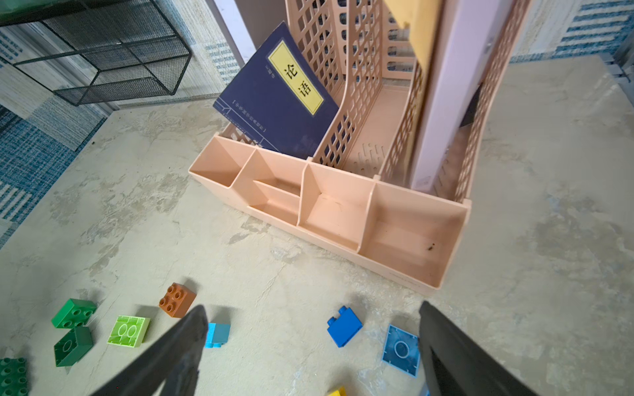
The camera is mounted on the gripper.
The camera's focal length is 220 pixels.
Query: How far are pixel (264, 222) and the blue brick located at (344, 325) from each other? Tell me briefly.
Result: Around 7.2 inches, point to point.
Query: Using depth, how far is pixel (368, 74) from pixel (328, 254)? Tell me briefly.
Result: The distance is about 10.3 inches.
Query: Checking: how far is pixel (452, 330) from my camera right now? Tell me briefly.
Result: About 3.1 inches from the camera.
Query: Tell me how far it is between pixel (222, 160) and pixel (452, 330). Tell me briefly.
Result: Somewhere around 13.6 inches.
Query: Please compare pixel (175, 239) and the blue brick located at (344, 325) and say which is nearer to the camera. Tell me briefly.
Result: The blue brick located at (344, 325) is nearer.
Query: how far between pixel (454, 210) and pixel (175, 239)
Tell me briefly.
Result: Roughly 15.9 inches in a straight line.
